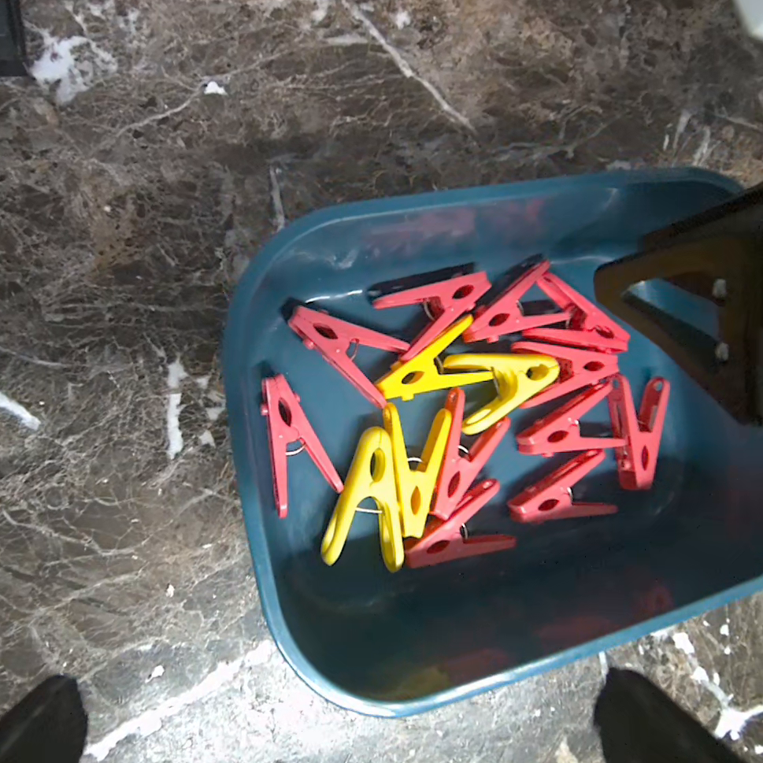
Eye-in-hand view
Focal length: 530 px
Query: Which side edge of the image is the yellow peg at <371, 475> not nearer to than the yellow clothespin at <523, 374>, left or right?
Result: right
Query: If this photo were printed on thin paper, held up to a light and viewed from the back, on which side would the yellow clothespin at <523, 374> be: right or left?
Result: left
